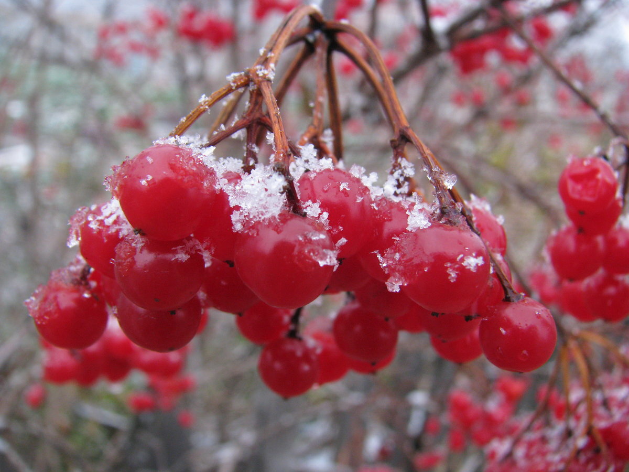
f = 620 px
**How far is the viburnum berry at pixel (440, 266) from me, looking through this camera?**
About 59mm.

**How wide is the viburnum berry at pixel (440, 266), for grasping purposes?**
About 8mm.

